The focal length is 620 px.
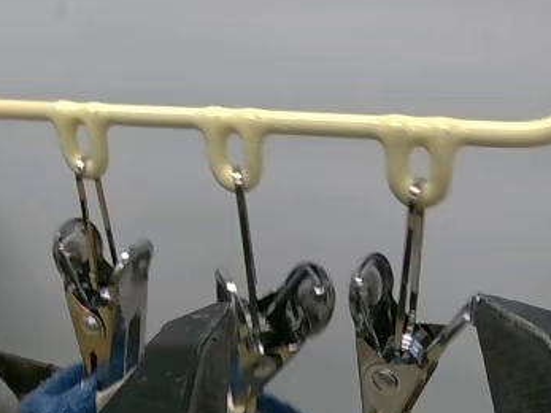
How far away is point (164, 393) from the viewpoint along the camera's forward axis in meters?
0.073

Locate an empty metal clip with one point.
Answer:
[383, 375]

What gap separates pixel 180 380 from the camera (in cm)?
7.5

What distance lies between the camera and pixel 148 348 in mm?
81

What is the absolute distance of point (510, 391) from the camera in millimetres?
89
